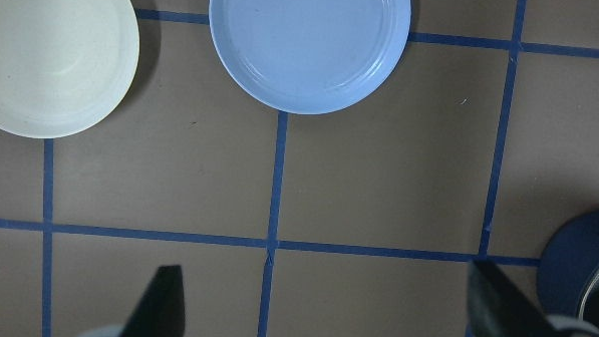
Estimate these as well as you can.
Q: Using the camera on my hand, how far up or down is the blue plate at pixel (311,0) from where I point (millimetres)?
A: 129 mm up.
Q: How far does the hand have to reach forward to get level with the blue plate (millimetres)?
A: About 338 mm.
